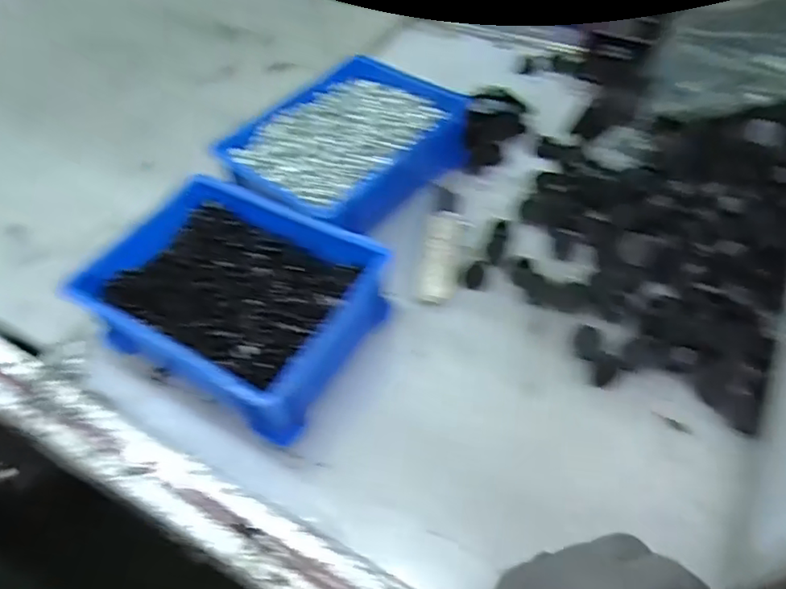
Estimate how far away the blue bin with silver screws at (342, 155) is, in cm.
54.4
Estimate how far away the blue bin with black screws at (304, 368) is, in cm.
44.3
